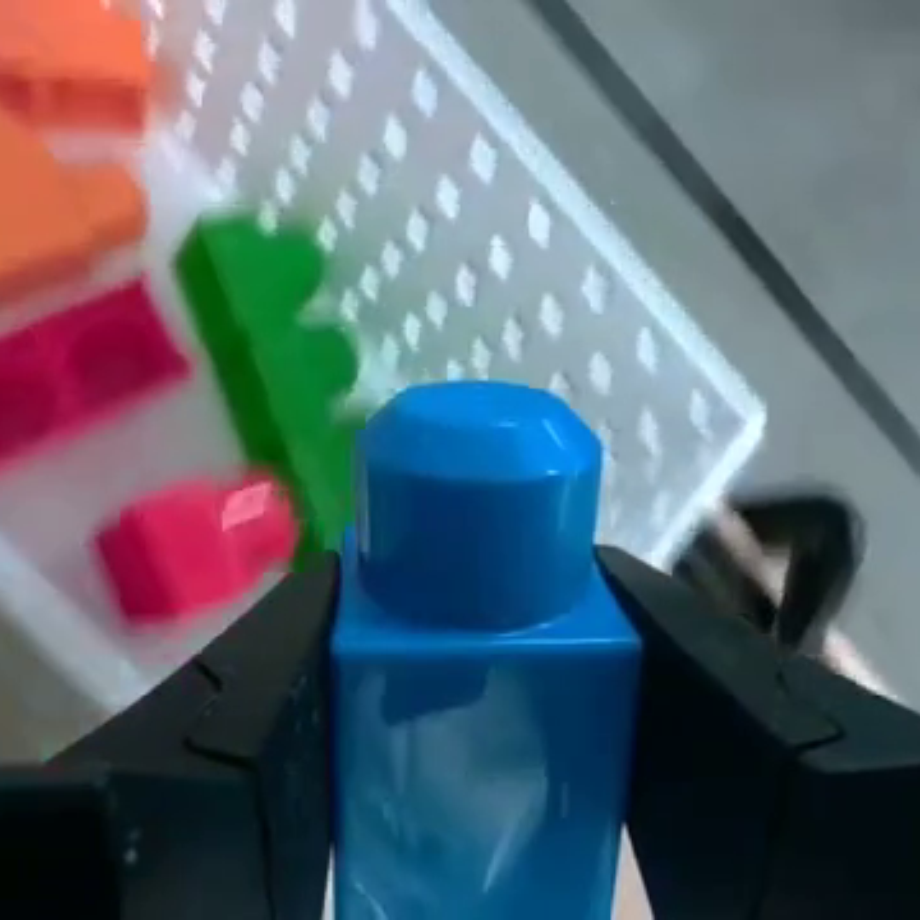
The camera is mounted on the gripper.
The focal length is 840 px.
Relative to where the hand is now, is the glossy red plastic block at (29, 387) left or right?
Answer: Left
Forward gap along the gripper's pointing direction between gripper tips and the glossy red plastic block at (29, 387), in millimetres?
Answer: 111 millimetres
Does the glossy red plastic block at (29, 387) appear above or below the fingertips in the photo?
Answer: Above
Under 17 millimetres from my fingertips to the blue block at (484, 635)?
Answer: No
